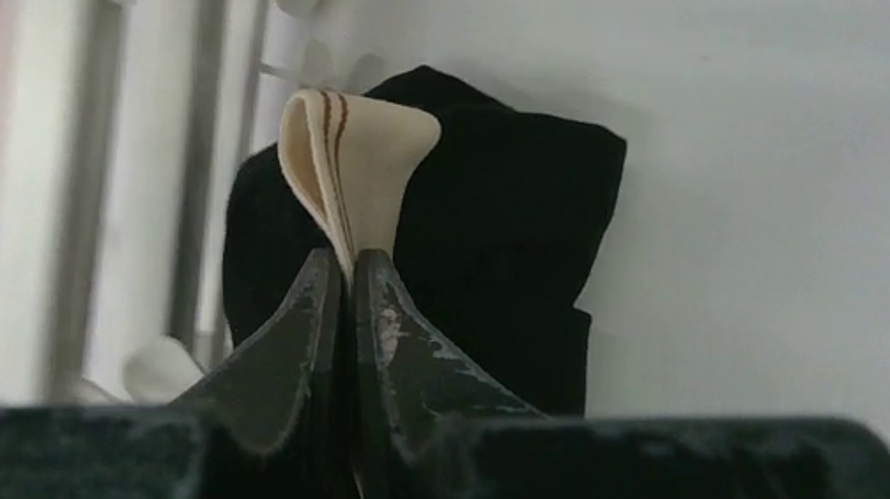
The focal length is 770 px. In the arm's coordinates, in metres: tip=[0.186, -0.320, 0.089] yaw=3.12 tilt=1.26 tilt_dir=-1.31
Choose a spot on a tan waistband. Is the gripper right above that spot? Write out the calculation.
Tan waistband: pixel (352, 160)
Where the gripper would land: (472, 285)
Offset right in the picture ≈ 0.005 m (as if seen from straight overhead; perspective puts the point's pixel left of the landing spot)
Offset up in the picture ≈ 0.020 m
Picture right, in the arm's axes = (cos(yaw), sin(yaw)) = (cos(3.12), sin(3.12)) = (-1.000, 0.022)
Picture up, in the arm's axes = (-sin(yaw), cos(yaw)) = (-0.022, -1.000)
Move = offset right × picture right + offset up × picture up = 0.005 × (-1.000, 0.022) + 0.020 × (-0.022, -1.000) = (-0.005, -0.020) m
Target = tip + move = (0.186, -0.320) + (-0.005, -0.020) = (0.181, -0.340) m
Length of the move = √((-0.005)² + (-0.020)²) = 0.021 m
Lined up (within 0.02 m)? 0.021 ≥ 0.02, so no
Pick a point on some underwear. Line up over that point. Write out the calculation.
Underwear: pixel (503, 222)
Where the gripper would land: (472, 285)
Offset right in the picture ≈ 0.007 m
Offset up in the picture ≈ 0.015 m
Picture right, in the arm's axes = (cos(yaw), sin(yaw)) = (cos(3.12), sin(3.12)) = (-1.000, 0.022)
Picture up, in the arm's axes = (-sin(yaw), cos(yaw)) = (-0.022, -1.000)
Move = offset right × picture right + offset up × picture up = 0.007 × (-1.000, 0.022) + 0.015 × (-0.022, -1.000) = (-0.007, -0.015) m
Target = tip + move = (0.186, -0.320) + (-0.007, -0.015) = (0.179, -0.335) m
Length of the move = √((-0.007)² + (-0.015)²) = 0.017 m
Already lined up (within 0.02 m)? 0.017 < 0.02, so yes
